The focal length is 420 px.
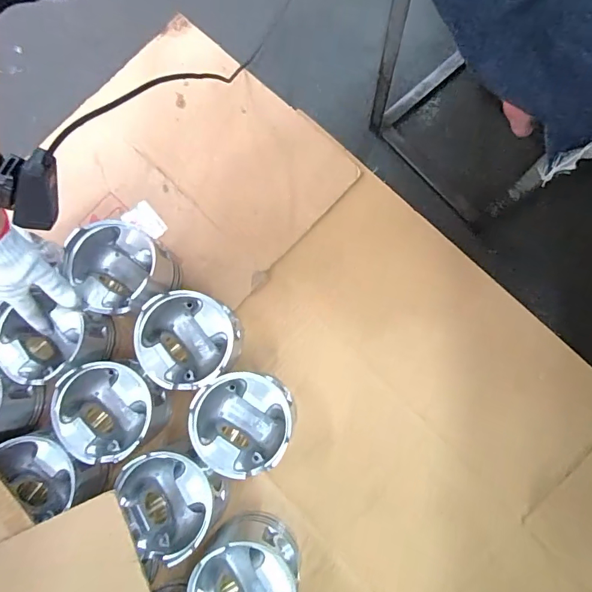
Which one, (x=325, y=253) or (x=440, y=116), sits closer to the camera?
(x=325, y=253)

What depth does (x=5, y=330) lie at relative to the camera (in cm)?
50.2

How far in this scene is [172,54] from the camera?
64.3 cm

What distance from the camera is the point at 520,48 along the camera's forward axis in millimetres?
318

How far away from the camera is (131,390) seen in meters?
0.475

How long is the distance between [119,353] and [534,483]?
55.0cm

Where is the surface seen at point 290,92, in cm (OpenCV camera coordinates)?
(-1.0, -36.5, 75.6)

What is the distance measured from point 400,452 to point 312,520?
138 millimetres

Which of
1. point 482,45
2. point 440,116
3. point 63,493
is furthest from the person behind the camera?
point 440,116

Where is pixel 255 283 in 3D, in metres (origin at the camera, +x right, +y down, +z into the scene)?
(-0.055, -0.017, 0.570)

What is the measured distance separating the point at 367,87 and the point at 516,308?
0.461 m

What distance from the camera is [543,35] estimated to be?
11.88 inches

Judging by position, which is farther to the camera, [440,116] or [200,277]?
[440,116]

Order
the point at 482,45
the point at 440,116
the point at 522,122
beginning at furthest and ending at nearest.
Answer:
the point at 440,116, the point at 522,122, the point at 482,45

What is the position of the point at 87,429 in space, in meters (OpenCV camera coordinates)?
(-0.235, 0.150, 0.475)

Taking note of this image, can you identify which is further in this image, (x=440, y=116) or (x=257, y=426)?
(x=440, y=116)

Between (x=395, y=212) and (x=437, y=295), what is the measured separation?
12.6 centimetres

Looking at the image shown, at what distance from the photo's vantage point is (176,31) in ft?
2.111

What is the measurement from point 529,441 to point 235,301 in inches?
16.18

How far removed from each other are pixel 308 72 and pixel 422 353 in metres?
0.535

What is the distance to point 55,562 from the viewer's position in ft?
1.614

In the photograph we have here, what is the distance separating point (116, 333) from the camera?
0.564m

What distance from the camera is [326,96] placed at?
754 mm
